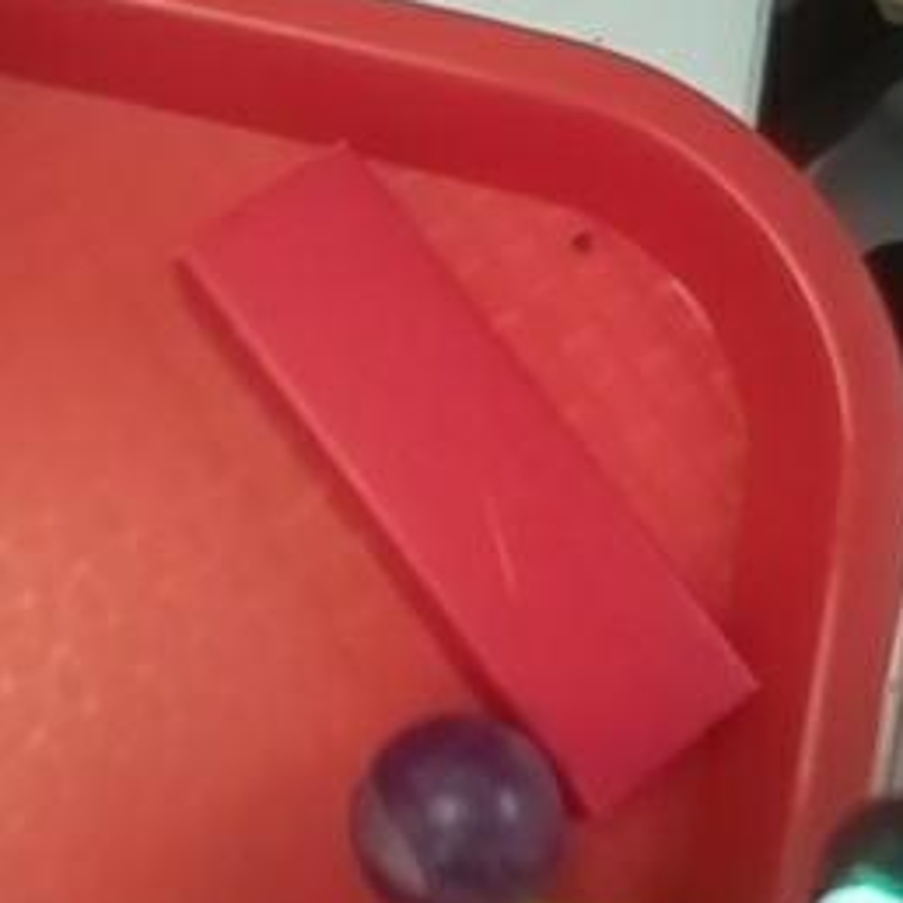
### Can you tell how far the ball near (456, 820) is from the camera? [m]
0.135 meters

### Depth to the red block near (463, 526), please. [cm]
15.0 centimeters

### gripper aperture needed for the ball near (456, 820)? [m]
0.026 meters

